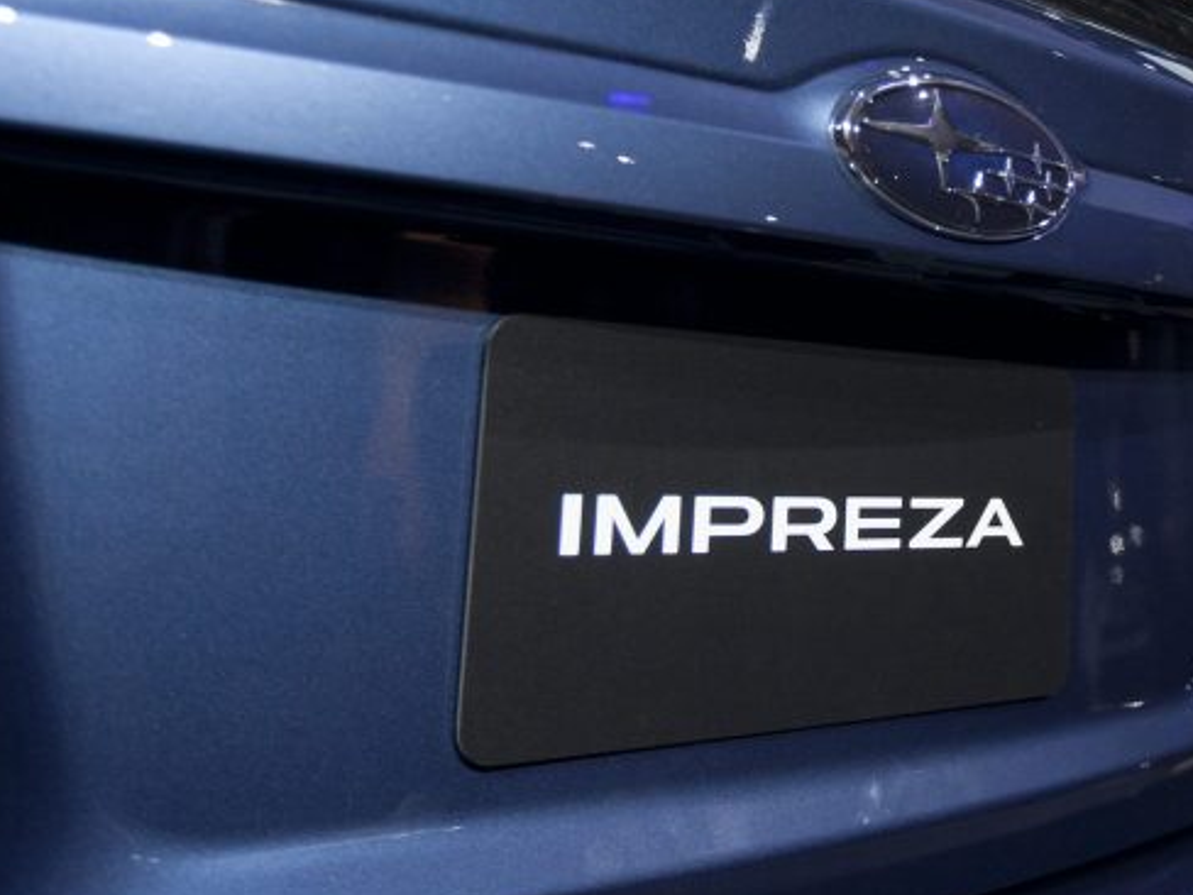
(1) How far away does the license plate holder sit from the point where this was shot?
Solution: 106.0 cm.
